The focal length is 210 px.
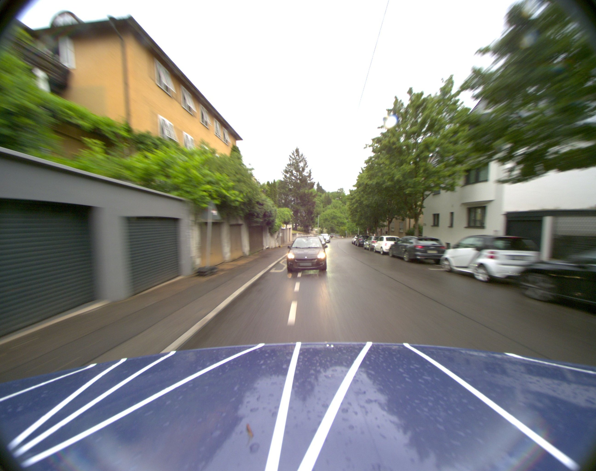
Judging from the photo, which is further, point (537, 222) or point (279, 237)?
point (279, 237)

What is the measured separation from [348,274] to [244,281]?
4030mm

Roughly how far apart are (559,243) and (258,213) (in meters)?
15.5

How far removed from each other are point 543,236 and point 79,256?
17.6 meters

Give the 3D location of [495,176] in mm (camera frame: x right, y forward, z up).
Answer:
(12143, 12937, 3784)

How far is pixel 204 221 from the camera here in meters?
7.85

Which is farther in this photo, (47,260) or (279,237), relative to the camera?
(279,237)

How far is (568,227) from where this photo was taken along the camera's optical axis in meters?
10.0

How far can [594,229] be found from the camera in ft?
32.7

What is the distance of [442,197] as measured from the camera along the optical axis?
61.7 feet

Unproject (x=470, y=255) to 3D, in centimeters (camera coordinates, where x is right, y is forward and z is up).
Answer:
(599, 731, -62)

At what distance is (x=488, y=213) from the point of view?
13.5 meters

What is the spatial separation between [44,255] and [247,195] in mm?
7641

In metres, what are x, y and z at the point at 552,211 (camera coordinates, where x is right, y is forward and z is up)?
(12.71, 10.51, 1.33)

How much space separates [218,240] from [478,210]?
17.4 meters

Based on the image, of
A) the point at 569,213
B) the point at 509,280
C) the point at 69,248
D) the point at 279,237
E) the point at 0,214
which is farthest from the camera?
the point at 279,237

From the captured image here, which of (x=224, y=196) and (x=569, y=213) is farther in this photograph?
(x=569, y=213)

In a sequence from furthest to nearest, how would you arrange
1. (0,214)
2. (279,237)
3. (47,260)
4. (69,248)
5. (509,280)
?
1. (279,237)
2. (509,280)
3. (69,248)
4. (47,260)
5. (0,214)

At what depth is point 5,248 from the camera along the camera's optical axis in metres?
3.12

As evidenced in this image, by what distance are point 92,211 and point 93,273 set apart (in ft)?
4.17

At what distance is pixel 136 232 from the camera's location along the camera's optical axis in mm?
5409

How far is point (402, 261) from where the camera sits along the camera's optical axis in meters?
13.0

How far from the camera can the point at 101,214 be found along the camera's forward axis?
4.36 metres
